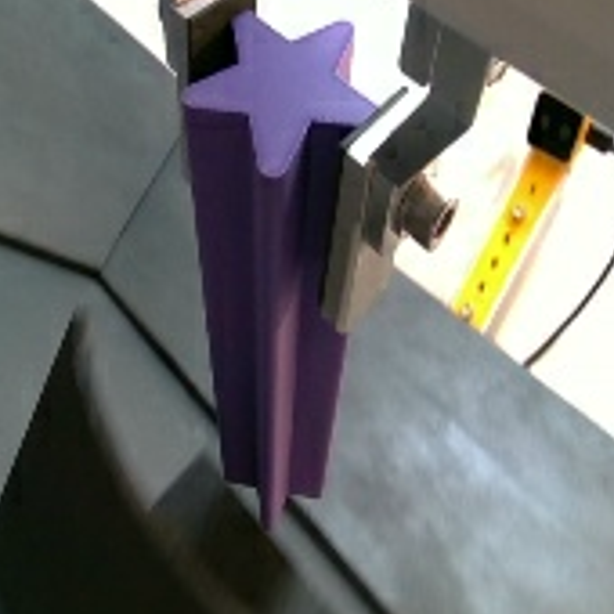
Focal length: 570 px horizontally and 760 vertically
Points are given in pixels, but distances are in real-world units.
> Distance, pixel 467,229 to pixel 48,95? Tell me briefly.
About 412 mm.
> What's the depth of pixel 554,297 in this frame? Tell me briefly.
Approximately 557 mm.
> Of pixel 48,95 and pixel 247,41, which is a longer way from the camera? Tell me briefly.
Looks like pixel 48,95.
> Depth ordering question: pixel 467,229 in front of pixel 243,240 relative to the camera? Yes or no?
no
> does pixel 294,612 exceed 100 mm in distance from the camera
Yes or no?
yes
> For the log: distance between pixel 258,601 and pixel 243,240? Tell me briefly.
Estimated: 144 mm.
